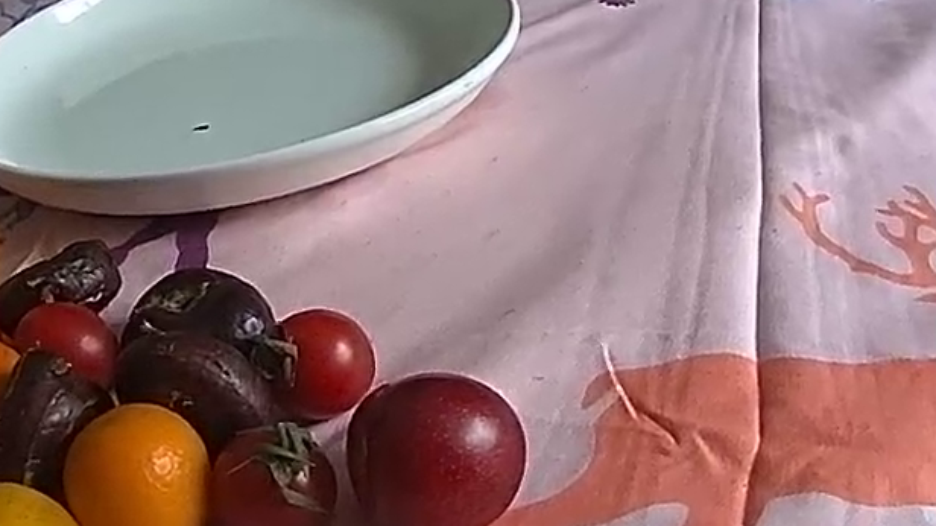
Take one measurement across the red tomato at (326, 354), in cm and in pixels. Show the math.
Real size ≈ 2.8 cm
Endpoints: (325, 419), (328, 311)
Size in the image = √((328 − 325)² + (419 − 311)²) = 108 px
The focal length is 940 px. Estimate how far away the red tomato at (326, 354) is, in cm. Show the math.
Distance = focal length × real size ÷ size in the image = 940 × 2.8 ÷ 108 = 24.4 cm
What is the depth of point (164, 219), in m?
0.334
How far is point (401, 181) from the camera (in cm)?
34.7
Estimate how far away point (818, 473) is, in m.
0.216
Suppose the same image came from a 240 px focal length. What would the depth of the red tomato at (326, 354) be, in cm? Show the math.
Distance = focal length × real size ÷ size in the image = 240 × 2.8 ÷ 108 = 6.2 cm
